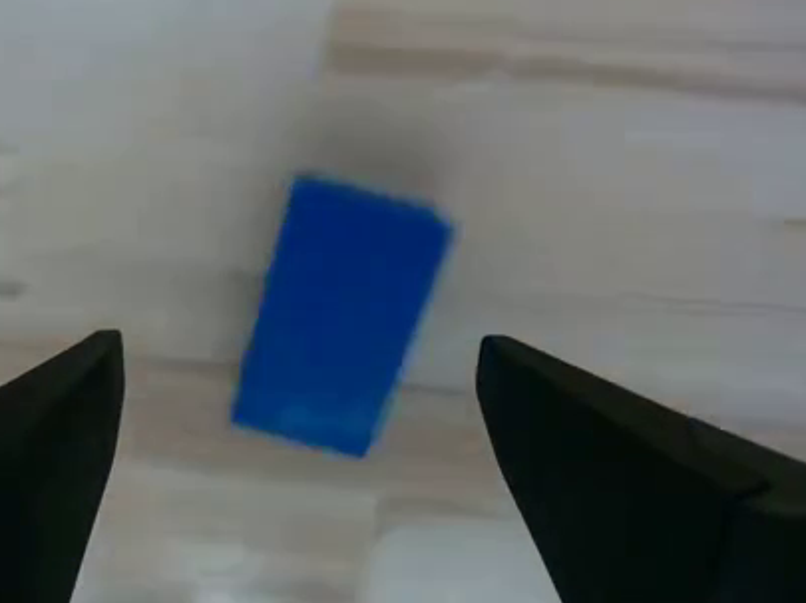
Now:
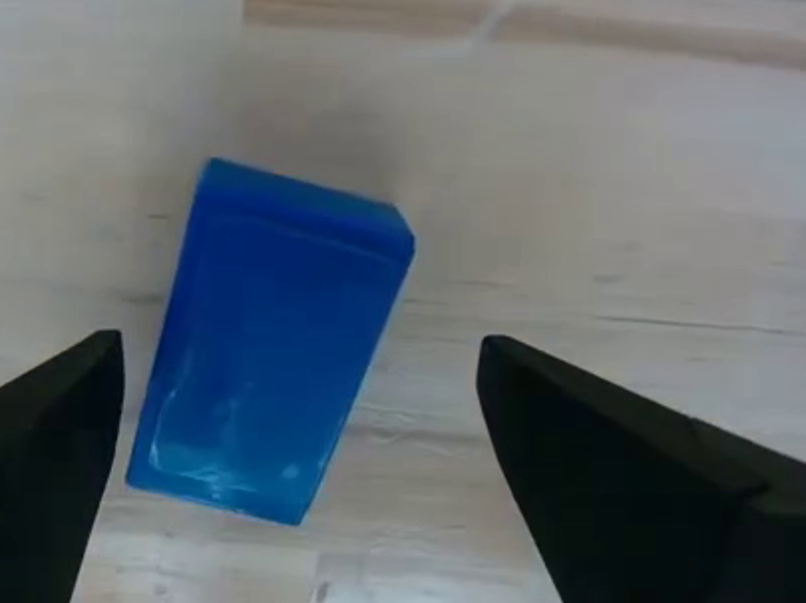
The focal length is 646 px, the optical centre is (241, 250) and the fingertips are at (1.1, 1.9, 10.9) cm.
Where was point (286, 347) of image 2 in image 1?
[353, 313]
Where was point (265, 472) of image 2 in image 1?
[334, 417]
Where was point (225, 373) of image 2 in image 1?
[302, 339]
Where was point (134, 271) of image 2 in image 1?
[241, 259]
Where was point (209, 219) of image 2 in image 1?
[297, 221]
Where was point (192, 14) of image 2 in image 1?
[286, 65]
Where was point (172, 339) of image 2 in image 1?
[265, 311]
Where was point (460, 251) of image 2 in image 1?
[492, 239]
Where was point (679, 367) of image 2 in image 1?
[681, 335]
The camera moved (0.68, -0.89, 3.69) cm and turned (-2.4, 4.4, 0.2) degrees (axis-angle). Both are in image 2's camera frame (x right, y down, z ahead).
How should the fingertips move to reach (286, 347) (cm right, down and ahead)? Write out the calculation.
Match in image 1: (353, 313)
Lens distortion: small
Without the rotation = (353, 313) rotated by (2.4, -4.4, -0.2) degrees = (302, 285)
Shift in y = 285 - 347 = -62 px
Pixels from centre = 285 - 250 = 35 px
Depth = (focal length * move down - pixels from centre * move ahead) / shift = (646 * (-0.89) - 35 * 3.69) / (-62) = (-574.94 - 129.15) / (-62) = -704.09 / (-62) = 11.4 cm
Right of the camera = (x - centre x) * depth / focal length = (286 - 241) * 11.4 / 646 = 0.8 cm
Down from the camera = (y - centre y) * depth / focal length = (347 - 250) * 11.4 / 646 = 1.7 cm
From the fingertips = (right, down, depth) - fingertips = (0.8, 1.7, 11.4) - (1.1, 1.9, 10.9) = (-0.3, -0.2, 0.5) cm
Would closing now pinch that exact spot? maybe
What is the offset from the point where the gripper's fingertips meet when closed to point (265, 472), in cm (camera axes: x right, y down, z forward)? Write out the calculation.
Match in image 1: (334, 417)
Lens distortion: small
Without the rotation = (334, 417) rotated by (2.4, -4.4, -0.2) degrees = (284, 387)
Shift in y = 387 - 472 = -85 px
Pixels from centre = 387 - 250 = 137 px
Depth = (focal length * move down - pixels from centre * move ahead) / shift = (646 * (-0.89) - 137 * 3.69) / (-85) = (-574.94 - 505.53) / (-85) = -1080.47 / (-85) = 12.7 cm
Right of the camera = (x - centre x) * depth / focal length = (265 - 241) * 12.7 / 646 = 0.5 cm
Down from the camera = (y - centre y) * depth / focal length = (472 - 250) * 12.7 / 646 = 4.4 cm
From the fingertips = (right, down, depth) - fingertips = (0.5, 4.4, 12.7) - (1.1, 1.9, 10.9) = (-0.6, 2.5, 1.8) cm
Would closing now pinch that exact spot? no
